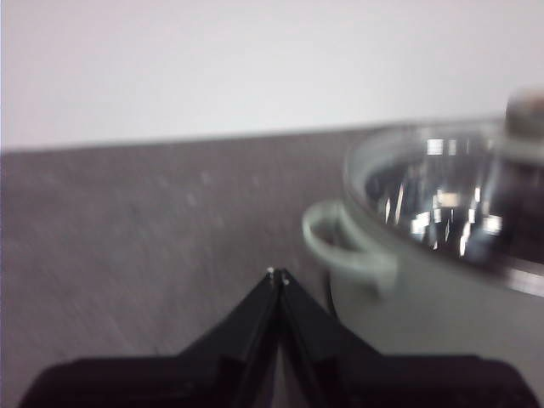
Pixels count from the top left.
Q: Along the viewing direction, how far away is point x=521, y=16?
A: Approximately 74.2 cm.
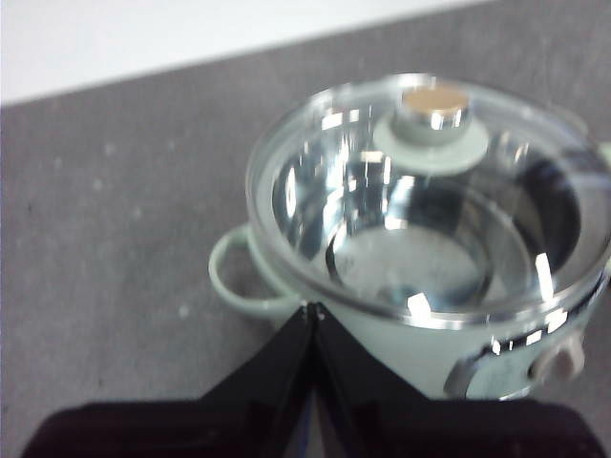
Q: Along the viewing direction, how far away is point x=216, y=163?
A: Approximately 53.0 cm.
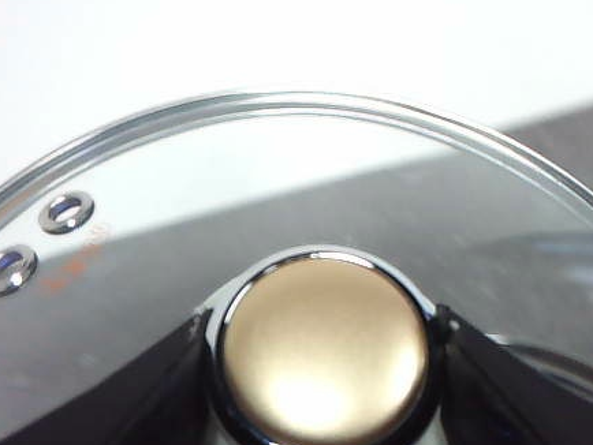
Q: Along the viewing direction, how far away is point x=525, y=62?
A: Approximately 86.3 cm.
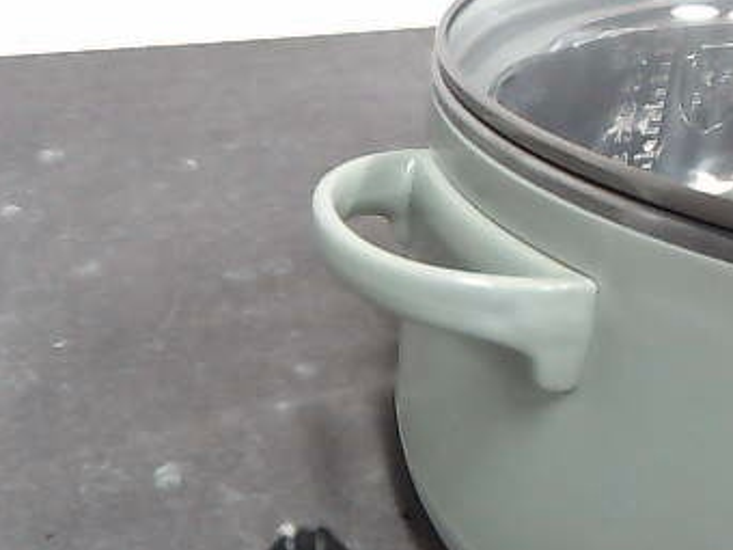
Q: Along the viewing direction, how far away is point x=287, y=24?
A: Approximately 75.5 cm.
